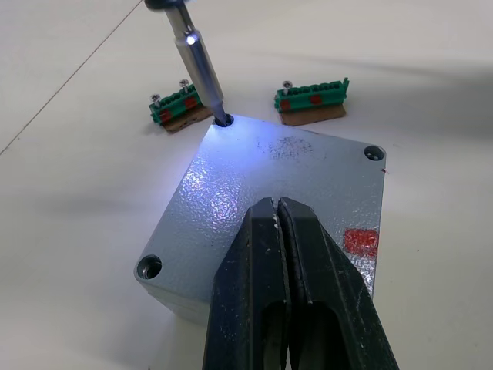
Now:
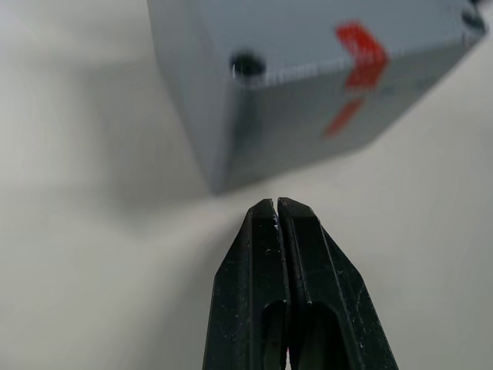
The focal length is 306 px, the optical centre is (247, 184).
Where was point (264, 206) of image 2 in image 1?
on the gripper
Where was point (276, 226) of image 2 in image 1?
on the gripper
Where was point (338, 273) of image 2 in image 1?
on the gripper
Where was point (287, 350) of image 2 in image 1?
on the gripper
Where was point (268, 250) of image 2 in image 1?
on the gripper
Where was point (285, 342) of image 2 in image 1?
on the gripper
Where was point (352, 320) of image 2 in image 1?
on the gripper
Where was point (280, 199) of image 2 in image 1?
on the gripper
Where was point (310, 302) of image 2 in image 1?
on the gripper
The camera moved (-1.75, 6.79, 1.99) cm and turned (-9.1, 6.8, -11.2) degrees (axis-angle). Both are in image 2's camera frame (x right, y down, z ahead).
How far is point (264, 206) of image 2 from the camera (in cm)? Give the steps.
Same point in image 1: it moves with the camera, so can't triangulate
Estimated depth ≈ 8.4 cm
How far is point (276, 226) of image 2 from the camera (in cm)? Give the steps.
Same point in image 1: it moves with the camera, so can't triangulate
Estimated depth ≈ 7.5 cm
